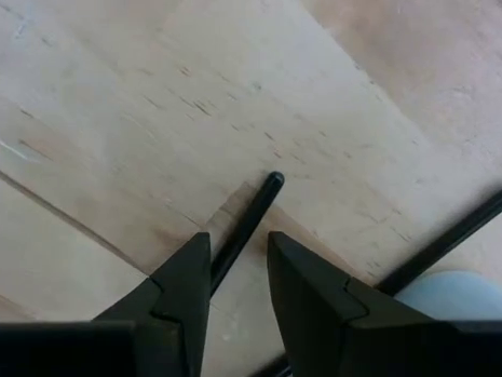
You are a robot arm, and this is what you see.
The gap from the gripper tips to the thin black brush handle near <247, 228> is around 0.3 in.
